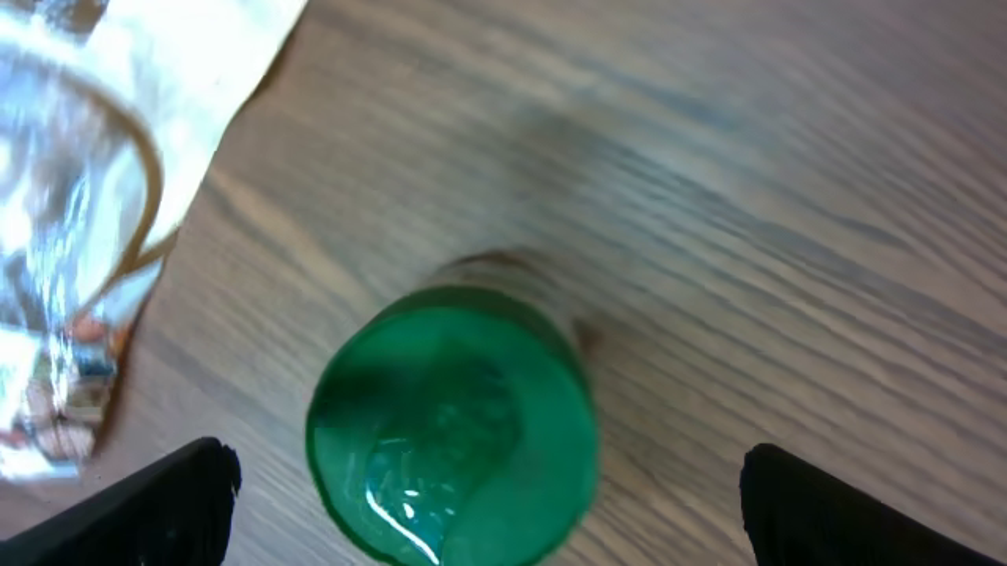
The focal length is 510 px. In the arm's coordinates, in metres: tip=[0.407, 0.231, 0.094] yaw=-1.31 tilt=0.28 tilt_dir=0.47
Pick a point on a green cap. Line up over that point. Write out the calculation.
Green cap: pixel (452, 433)
Spot straight below the gripper: (501, 439)
Offset right in the image: about -0.010 m
Offset up in the image: about 0.002 m
Image right, in the arm's axes = (cos(yaw), sin(yaw)) = (cos(-1.31), sin(-1.31)) = (0.258, -0.966)
Image up, in the arm's axes = (-sin(yaw), cos(yaw)) = (0.966, 0.258)
Move = offset right * image right + offset up * image up = -0.010 * (0.258, -0.966) + 0.002 * (0.966, 0.258) = (-0.001, 0.010) m
Goal = tip + move = (0.407, 0.231) + (-0.001, 0.010) = (0.406, 0.241) m
Length of the move = sqrt((-0.001)^2 + 0.010^2) = 0.010 m
Lined up already (within 0.02 m)? 0.010 < 0.02, so yes
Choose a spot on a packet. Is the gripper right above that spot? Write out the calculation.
Packet: pixel (131, 73)
Spot straight below the gripper: (501, 439)
Offset right in the image: about -0.124 m
Offset up in the image: about 0.089 m
Image right, in the arm's axes = (cos(yaw), sin(yaw)) = (cos(-1.31), sin(-1.31)) = (0.258, -0.966)
Image up, in the arm's axes = (-sin(yaw), cos(yaw)) = (0.966, 0.258)
Move = offset right * image right + offset up * image up = -0.124 * (0.258, -0.966) + 0.089 * (0.966, 0.258) = (0.054, 0.143) m
Goal = tip + move = (0.407, 0.231) + (0.054, 0.143) = (0.461, 0.374) m
Length of the move = sqrt(0.054^2 + 0.143^2) = 0.153 m
Lined up (within 0.02 m)? 0.153 >= 0.02, so no
